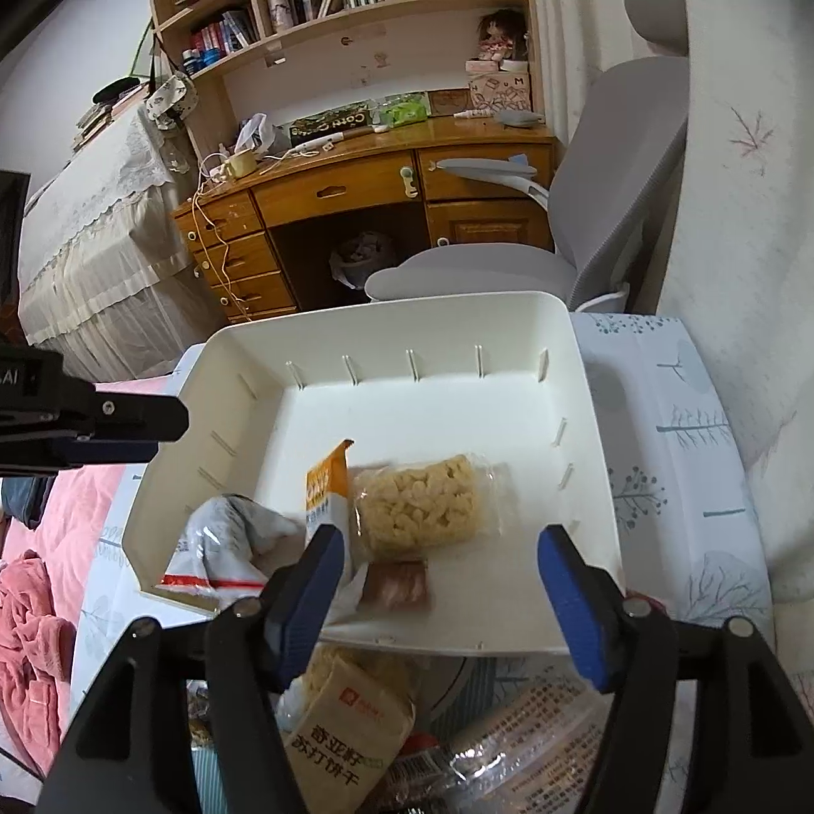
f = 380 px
**Question:** Find any bin and give the pixel.
**Answer:** (523, 438)

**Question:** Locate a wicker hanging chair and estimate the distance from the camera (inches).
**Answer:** I don't see the wicker hanging chair anywhere in the frame.

